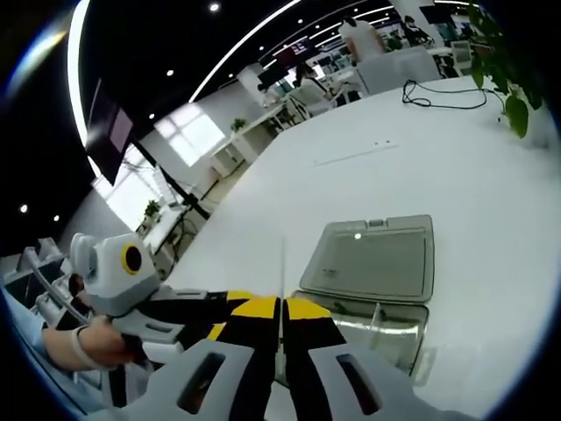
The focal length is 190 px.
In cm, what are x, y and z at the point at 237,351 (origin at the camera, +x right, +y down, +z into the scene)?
(-1.6, 4.9, 5.3)

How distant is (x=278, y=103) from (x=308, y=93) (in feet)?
6.954

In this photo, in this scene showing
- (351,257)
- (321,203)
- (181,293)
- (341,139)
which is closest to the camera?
(181,293)

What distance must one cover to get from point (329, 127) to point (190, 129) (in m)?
4.892

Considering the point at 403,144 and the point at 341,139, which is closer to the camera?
the point at 403,144

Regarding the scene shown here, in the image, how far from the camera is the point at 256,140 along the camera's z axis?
11.993ft

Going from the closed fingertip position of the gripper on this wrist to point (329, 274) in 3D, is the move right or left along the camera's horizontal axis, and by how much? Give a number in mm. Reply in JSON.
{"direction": "right", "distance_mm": 57}

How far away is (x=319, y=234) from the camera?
325mm

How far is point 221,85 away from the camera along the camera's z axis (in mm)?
4539

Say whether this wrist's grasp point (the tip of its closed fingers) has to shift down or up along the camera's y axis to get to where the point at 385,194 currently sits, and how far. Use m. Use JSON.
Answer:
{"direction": "up", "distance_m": 0.098}

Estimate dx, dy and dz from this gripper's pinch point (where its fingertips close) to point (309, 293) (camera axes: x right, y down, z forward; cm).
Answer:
(3.0, 3.3, 8.3)

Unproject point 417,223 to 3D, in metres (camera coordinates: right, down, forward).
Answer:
(0.172, 0.010, 0.189)

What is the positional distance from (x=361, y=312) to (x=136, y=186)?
494.8 centimetres

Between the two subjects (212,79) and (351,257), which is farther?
(212,79)

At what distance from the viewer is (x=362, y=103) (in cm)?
71.6

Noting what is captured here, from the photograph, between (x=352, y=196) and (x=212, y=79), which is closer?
(x=352, y=196)

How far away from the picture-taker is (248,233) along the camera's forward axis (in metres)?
0.480

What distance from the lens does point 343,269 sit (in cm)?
21.9

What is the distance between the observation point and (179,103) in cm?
393.1

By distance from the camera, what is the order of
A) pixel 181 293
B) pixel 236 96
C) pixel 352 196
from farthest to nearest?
pixel 236 96
pixel 352 196
pixel 181 293

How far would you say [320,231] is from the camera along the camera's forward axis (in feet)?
1.079

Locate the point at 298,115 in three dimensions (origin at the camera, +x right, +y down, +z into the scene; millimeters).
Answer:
(380, -2208, 3689)

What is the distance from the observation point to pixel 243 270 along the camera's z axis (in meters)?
0.382

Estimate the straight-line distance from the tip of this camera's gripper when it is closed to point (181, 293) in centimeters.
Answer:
11.0

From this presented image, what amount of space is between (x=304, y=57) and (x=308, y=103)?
2.557 ft

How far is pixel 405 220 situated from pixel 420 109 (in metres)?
0.492

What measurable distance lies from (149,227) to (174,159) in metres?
2.341
